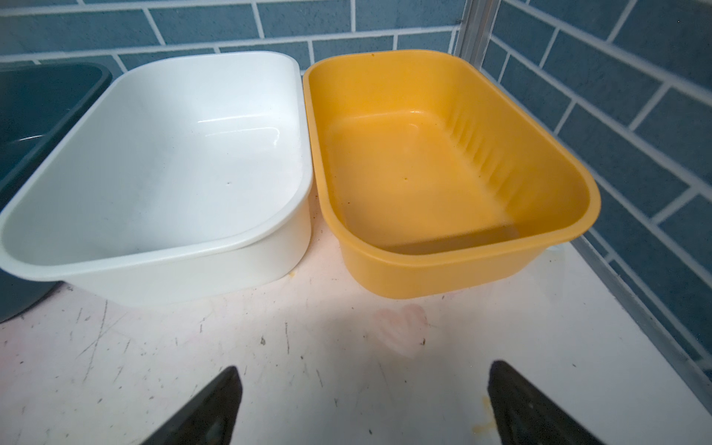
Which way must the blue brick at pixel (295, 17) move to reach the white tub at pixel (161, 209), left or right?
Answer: left
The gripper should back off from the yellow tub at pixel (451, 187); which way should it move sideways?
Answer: left
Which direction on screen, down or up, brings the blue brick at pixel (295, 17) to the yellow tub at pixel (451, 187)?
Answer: down
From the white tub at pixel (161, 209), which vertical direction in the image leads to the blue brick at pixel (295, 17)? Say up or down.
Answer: up
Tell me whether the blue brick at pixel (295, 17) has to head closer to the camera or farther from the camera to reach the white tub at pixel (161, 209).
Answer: closer
